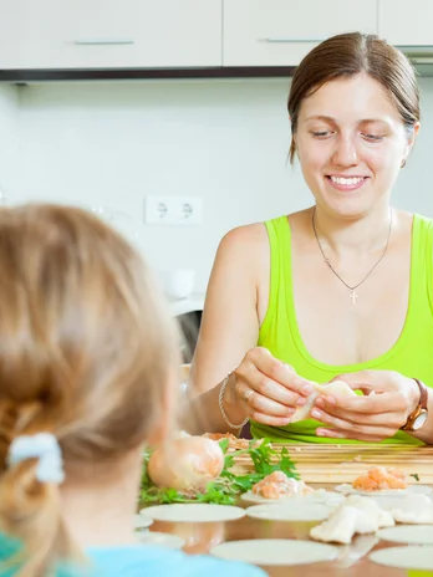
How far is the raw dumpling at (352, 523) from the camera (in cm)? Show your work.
Edge pixels: (310, 537), (383, 508)
Physical size ≈ 7.7 cm
Size in pixels = √((383 − 310)² + (537 − 508)²) = 79 px
Focal length ≈ 1040 px
Distance = focal length × physical size ÷ size in pixels = 1040 × 7.7 ÷ 79 = 101.4 cm
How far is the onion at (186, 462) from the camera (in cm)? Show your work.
Edge pixels: (147, 463), (224, 463)
Physical size ≈ 8.7 cm
Size in pixels = 224 − 147 = 77 px
Distance = focal length × physical size ÷ size in pixels = 1040 × 8.7 ÷ 77 = 117.5 cm
